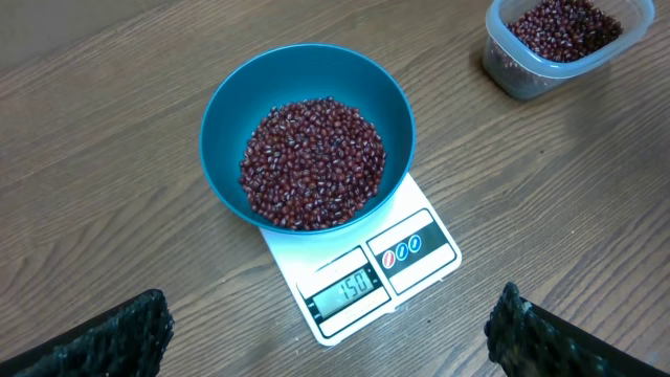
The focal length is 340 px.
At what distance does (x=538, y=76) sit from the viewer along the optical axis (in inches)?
13.32

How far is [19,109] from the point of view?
1.309 ft

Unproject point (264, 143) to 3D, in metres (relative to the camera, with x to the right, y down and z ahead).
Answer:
(-0.066, -0.041, 0.312)

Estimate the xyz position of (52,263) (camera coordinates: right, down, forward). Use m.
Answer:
(-0.279, 0.073, 0.332)

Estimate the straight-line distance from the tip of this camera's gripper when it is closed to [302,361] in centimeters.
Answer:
23.5

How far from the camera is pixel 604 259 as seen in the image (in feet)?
1.06

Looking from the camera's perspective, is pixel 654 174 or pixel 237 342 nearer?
pixel 237 342

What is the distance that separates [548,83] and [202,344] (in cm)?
42.3

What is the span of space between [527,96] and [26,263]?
55.0cm

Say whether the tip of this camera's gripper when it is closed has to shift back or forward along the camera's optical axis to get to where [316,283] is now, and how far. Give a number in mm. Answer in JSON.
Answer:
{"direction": "forward", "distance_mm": 208}

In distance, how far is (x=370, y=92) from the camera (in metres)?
0.31

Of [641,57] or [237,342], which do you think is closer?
[237,342]

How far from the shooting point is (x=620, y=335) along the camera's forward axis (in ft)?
0.99

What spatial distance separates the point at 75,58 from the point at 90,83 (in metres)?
0.05

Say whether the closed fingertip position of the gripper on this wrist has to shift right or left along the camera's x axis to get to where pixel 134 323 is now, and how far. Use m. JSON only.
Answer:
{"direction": "left", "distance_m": 0.047}

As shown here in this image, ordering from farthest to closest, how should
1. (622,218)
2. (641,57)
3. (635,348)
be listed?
(641,57) > (622,218) > (635,348)

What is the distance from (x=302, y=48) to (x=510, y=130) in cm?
24.5

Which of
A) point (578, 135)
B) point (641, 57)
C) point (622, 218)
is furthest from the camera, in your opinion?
point (641, 57)

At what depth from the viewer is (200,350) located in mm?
301

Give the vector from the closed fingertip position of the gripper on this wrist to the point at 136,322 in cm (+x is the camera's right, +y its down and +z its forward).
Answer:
(-4.7, -0.2, -1.5)

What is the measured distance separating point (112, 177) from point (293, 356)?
0.878 feet

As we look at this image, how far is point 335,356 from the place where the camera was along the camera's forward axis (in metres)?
0.30

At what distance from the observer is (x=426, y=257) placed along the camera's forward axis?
0.31m

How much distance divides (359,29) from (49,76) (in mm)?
390

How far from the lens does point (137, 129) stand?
0.39 m

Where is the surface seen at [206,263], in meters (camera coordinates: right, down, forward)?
(-0.126, 0.072, 0.329)
